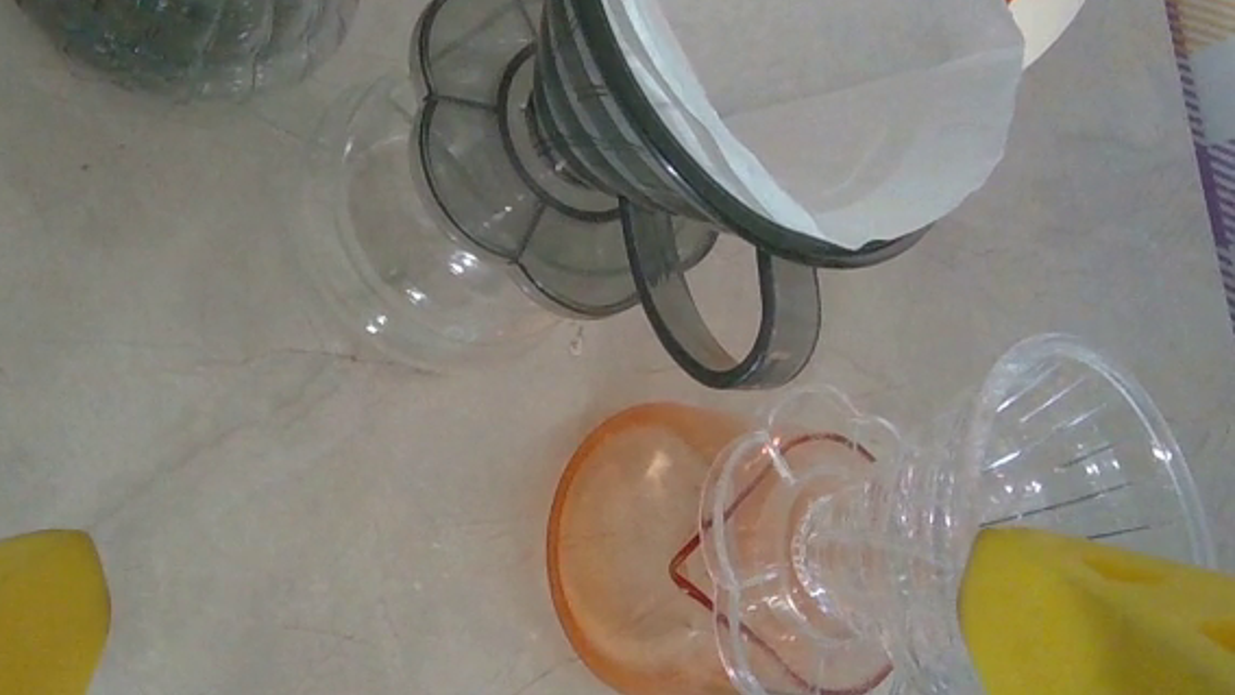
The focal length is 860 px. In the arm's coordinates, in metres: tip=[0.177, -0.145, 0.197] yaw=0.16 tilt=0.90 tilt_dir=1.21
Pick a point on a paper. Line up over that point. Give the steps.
Paper: pixel (806, 9)
Going straight down, the gripper lands at: (184, 540)
Offset right in the picture ≈ 0.086 m
Offset up in the picture ≈ 0.113 m
Picture right, in the arm's axes = (cos(yaw), sin(yaw)) = (cos(0.16), sin(0.16)) = (0.987, 0.159)
Picture up, in the arm's axes = (-sin(yaw), cos(yaw)) = (-0.159, 0.987)
Move = offset right · picture right + offset up · picture up = 0.086 · (0.987, 0.159) + 0.113 · (-0.159, 0.987) = (0.067, 0.125) m
Target = tip + move = (0.177, -0.145) + (0.067, 0.125) = (0.244, -0.020) m
Length of the move = √(0.067² + 0.125²) = 0.142 m
Lined up already (within 0.02 m)? 0.142 ≥ 0.02, so no
